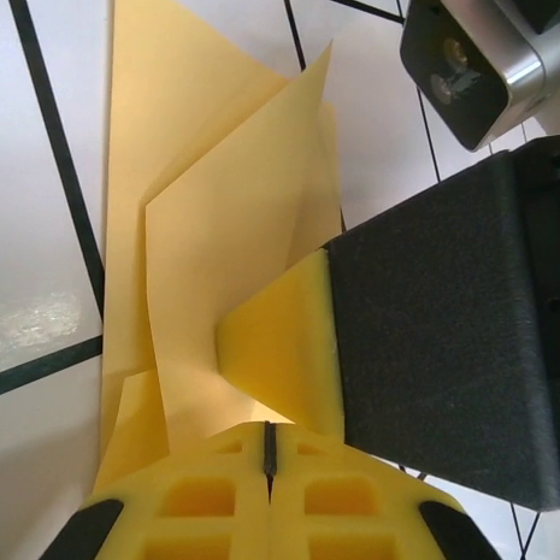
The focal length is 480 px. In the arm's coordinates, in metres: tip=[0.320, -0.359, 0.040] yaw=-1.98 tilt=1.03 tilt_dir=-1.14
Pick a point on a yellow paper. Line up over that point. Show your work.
Yellow paper: pixel (222, 231)
Where the gripper would land: (271, 447)
Gap right in the picture ≈ 0.012 m (measured parallel to the ground, though from here the point appears left of the landing spot)
Gap up in the picture ≈ 0.053 m
Picture right, in the arm's axes = (cos(yaw), sin(yaw)) = (cos(-1.98), sin(-1.98)) = (-0.398, -0.917)
Picture up, in the arm's axes = (-sin(yaw), cos(yaw)) = (0.917, -0.398)
Move = gap right · picture right + gap up · picture up = 0.012 · (-0.398, -0.917) + 0.053 · (0.917, -0.398) = (0.044, -0.032) m
Goal = tip + move = (0.320, -0.359) + (0.044, -0.032) = (0.364, -0.391) m
Distance to move = √(0.044² + (-0.032)²) = 0.054 m
Lined up before the move (within 0.02 m)? 0.054 ≥ 0.02, so no
